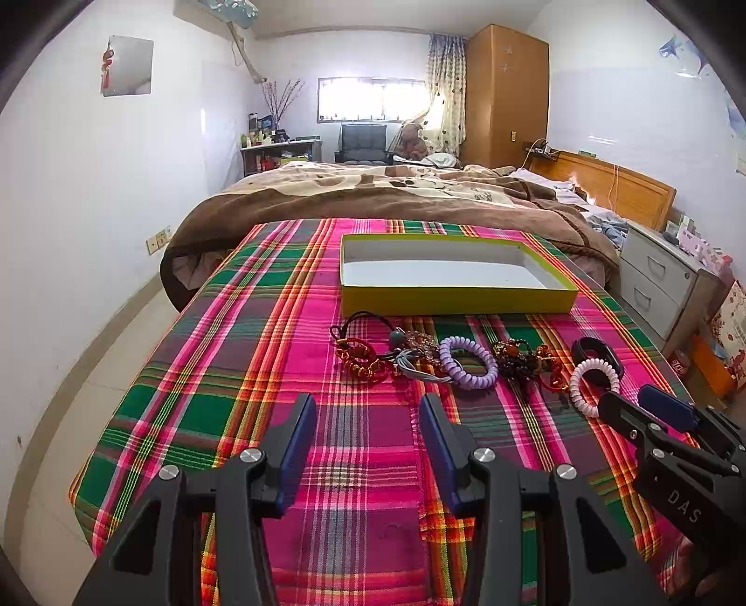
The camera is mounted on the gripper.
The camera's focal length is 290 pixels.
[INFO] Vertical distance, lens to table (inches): 6
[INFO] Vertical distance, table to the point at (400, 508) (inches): 0
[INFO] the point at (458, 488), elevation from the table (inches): 3
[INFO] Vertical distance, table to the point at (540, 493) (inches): 3
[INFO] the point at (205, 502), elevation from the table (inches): 3
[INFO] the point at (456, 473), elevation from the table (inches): 3
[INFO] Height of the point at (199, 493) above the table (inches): 3
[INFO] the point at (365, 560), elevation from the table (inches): 0
